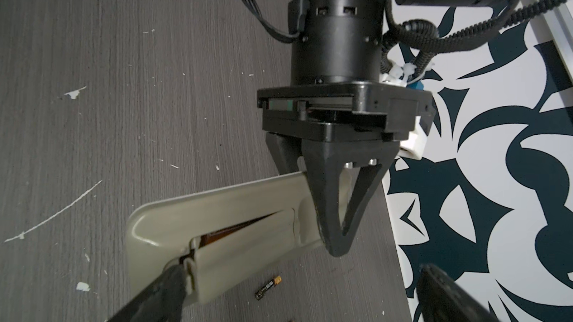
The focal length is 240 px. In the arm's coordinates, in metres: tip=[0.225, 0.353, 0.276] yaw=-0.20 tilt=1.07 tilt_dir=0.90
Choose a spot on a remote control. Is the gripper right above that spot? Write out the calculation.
Remote control: at (213, 215)
Going straight down, the gripper lands at: (251, 273)
Error right in the picture ≈ -0.025 m
Error up in the picture ≈ 0.023 m
Picture right, in the arm's axes = (cos(yaw), sin(yaw)) = (cos(-0.20), sin(-0.20)) = (0.980, -0.199)
Picture up, in the arm's axes = (-sin(yaw), cos(yaw)) = (0.199, 0.980)
Move = error right * picture right + error up * picture up = -0.025 * (0.980, -0.199) + 0.023 * (0.199, 0.980) = (-0.020, 0.028) m
Target = tip + move = (0.225, 0.353) + (-0.020, 0.028) = (0.205, 0.381) m
Length of the move = sqrt((-0.020)^2 + 0.028^2) = 0.034 m
Lined up (within 0.02 m)? 0.034 >= 0.02, so no
